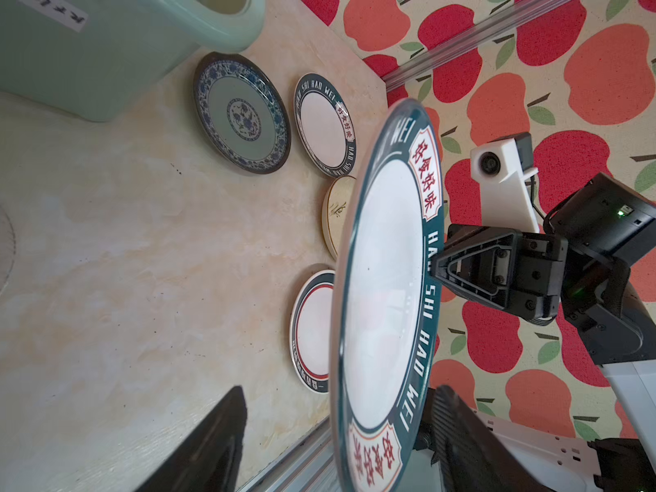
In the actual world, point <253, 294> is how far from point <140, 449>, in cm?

17.3 cm

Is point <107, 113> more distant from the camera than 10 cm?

yes

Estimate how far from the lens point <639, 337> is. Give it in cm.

24.2 cm

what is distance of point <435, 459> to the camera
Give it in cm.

72.4 cm

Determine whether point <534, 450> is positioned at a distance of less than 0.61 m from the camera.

yes

